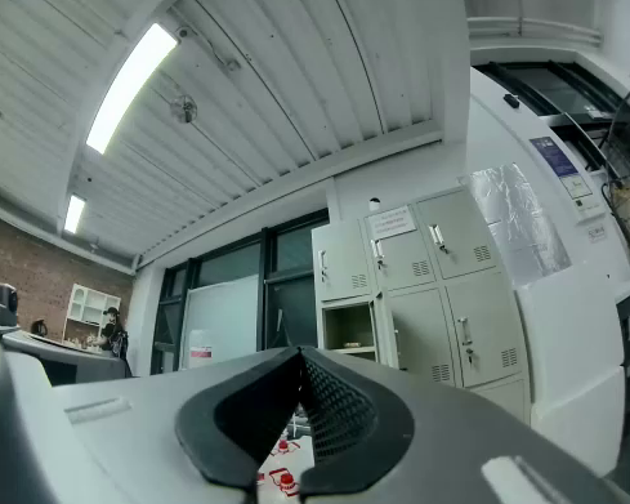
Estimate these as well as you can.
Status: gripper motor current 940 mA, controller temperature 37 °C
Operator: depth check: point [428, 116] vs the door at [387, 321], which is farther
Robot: point [428, 116]
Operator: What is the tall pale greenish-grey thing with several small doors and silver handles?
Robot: A metal locker cabinet
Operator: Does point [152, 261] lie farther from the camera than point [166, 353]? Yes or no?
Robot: Yes.
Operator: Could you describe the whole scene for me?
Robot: This is a wide, distorted view of an indoor room with a white ribbed ceiling and bright tube-shaped lights. A pale metal locker cabinet stands against the wall beside dark-framed windows, and a person in dark clothing is in the background on the left near a brick wall. A dark gripper fills the bottom of the view, with some red and white items visible between its jaws.
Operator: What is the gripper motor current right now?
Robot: The gripper motor current is 940 mA.
